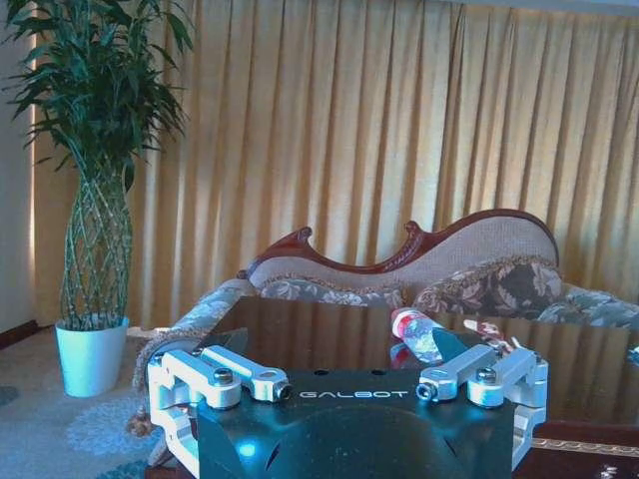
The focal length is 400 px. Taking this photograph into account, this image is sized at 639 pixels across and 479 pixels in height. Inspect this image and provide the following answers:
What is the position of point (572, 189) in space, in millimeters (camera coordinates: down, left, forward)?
(-370, -1681, 2601)

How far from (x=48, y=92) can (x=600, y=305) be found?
8.729 ft

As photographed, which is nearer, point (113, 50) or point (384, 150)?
point (113, 50)

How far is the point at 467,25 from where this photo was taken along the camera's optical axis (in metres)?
2.49

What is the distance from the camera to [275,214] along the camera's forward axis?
101.95 inches

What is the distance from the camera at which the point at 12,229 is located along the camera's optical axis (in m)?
2.38

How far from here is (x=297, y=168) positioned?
2555mm

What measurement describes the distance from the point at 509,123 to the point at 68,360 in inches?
113.75

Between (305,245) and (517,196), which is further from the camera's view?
(517,196)

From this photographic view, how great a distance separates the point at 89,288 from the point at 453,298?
184.4 cm

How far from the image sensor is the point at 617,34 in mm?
2505

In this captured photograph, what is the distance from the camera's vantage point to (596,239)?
103.00 inches

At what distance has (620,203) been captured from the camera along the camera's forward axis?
8.566 feet

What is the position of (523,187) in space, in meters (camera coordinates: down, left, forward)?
(-0.384, -1.356, 2.611)

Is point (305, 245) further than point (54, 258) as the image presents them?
No

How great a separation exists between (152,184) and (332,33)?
150.9 cm

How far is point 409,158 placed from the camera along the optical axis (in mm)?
2551

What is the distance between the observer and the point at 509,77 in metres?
2.53

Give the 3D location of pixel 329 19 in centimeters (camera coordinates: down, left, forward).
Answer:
(-142.2, -5.7, 246.2)

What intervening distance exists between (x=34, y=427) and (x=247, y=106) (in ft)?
6.62

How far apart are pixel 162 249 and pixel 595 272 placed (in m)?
2.92
